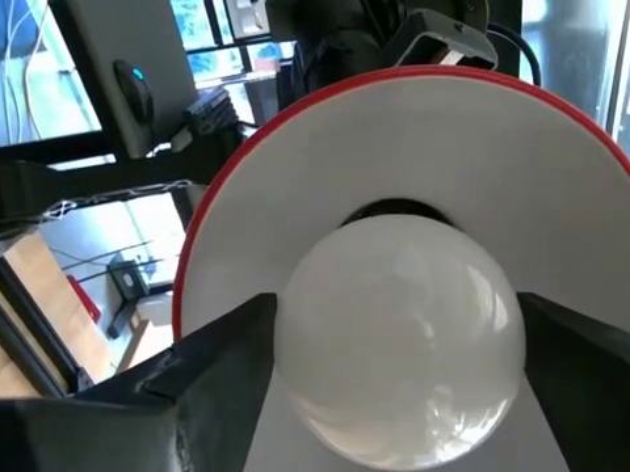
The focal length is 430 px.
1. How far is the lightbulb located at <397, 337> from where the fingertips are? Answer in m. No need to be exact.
0.02
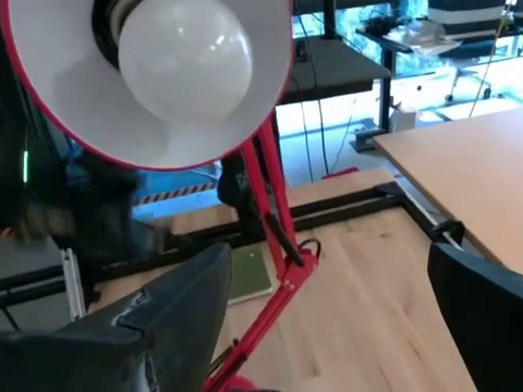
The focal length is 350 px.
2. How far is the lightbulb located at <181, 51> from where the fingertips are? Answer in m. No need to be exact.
0.12
